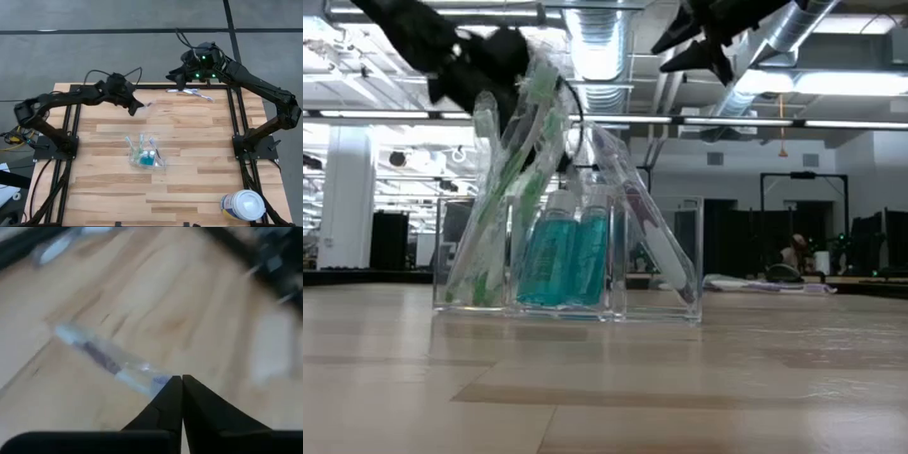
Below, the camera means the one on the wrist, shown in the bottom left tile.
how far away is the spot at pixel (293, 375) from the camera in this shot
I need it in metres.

0.420 m

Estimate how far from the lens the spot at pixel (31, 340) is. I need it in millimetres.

250 mm

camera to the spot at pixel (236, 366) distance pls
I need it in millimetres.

364 mm

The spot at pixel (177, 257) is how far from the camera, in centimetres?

42.9 cm

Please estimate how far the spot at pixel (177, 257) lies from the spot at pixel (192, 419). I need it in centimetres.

39.8 cm

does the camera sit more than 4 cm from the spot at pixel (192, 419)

yes

